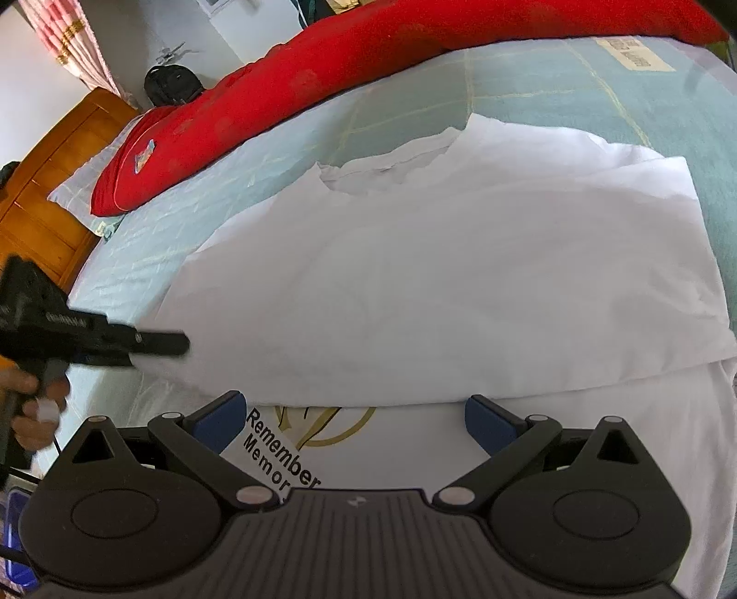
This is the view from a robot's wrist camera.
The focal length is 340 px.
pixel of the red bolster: (323, 79)
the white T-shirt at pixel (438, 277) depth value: 0.20 meters
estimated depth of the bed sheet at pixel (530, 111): 0.25 meters
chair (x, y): not in the image
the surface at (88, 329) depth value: 0.17 meters
